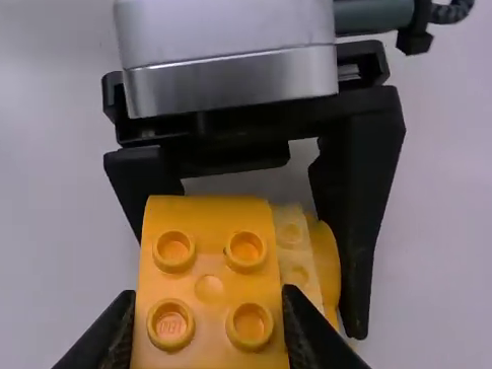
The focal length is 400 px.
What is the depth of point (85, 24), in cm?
31.7
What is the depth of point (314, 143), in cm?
22.3
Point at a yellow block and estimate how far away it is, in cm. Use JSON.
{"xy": [208, 343], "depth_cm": 7.9}
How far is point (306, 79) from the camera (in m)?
0.080
